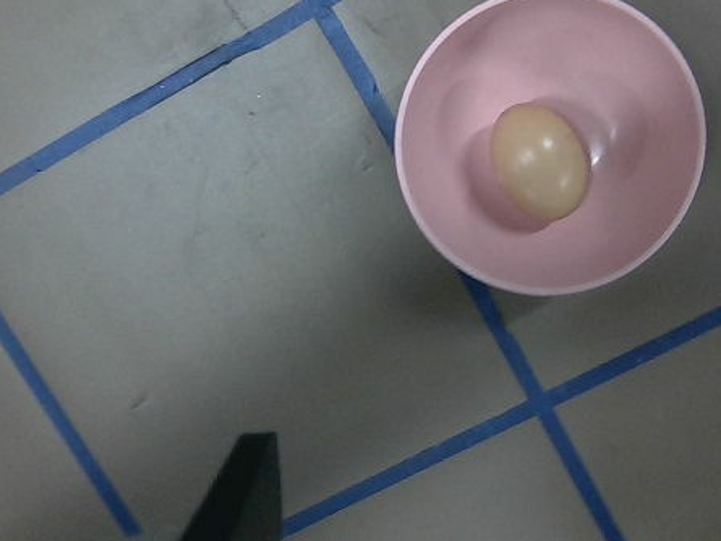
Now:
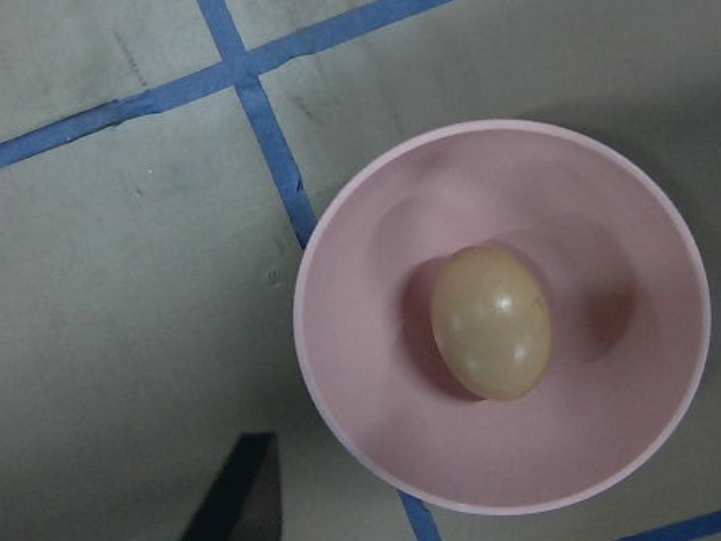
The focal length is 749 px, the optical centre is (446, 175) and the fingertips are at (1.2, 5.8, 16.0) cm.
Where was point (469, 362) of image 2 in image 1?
[528, 193]
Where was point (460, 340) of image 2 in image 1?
[519, 179]
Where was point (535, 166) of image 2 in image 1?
[556, 34]
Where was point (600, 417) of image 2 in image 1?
[632, 216]
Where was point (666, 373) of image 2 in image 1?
[676, 168]
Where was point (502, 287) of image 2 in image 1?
[544, 131]
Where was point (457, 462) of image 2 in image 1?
[531, 267]
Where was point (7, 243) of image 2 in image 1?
[152, 172]
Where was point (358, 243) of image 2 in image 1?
[431, 117]
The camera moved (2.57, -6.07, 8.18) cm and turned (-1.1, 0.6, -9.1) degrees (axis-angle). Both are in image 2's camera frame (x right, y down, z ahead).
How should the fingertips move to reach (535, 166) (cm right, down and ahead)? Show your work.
Same point in image 1: (556, 34)
Lens distortion: small
With the camera's turn undone = (556, 34) rotated by (1.1, -0.6, 9.1) degrees = (570, 38)
Disparity in y = 38 - 166 = -128 px
Pixels from centre = 38 - 175 = -137 px
Depth = (focal length × move down - pixels from centre × move ahead) / disparity = (749 × (-6.07) - (-137) × 8.18) / (-128) = (-4546.43 - (-1120.66)) / (-128) = -3425.77 / (-128) = 26.8 cm
Right of the camera = (x - centre x) × depth / focal length = (535 - 446) × 26.8 / 749 = 3.2 cm
Down from the camera = (y - centre y) × depth / focal length = (166 - 175) × 26.8 / 749 = -0.3 cm
From the fingertips = (right, down, depth) - fingertips = (3.2, -0.3, 26.8) - (1.2, 5.8, 16.0) = (2.0, -6.1, 10.8) cm
Between the fingers? no
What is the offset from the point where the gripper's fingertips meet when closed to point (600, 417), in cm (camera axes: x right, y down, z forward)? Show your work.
Same point in image 1: (632, 216)
Lens distortion: small
With the camera's turn undone = (632, 216) rotated by (1.1, -0.6, 9.1) degrees = (616, 230)
Disparity in y = 230 - 417 = -187 px
Pixels from centre = 230 - 175 = 55 px
Depth = (focal length × move down - pixels from centre × move ahead) / disparity = (749 × (-6.07) - 55 × 8.18) / (-187) = (-4546.43 - 449.9) / (-187) = -4996.33 / (-187) = 26.7 cm
Right of the camera = (x - centre x) × depth / focal length = (600 - 446) × 26.7 / 749 = 5.5 cm
Down from the camera = (y - centre y) × depth / focal length = (417 - 175) × 26.7 / 749 = 8.6 cm
From the fingertips = (right, down, depth) - fingertips = (5.5, 8.6, 26.7) - (1.2, 5.8, 16.0) = (4.3, 2.8, 10.7) cm
Between the fingers? no
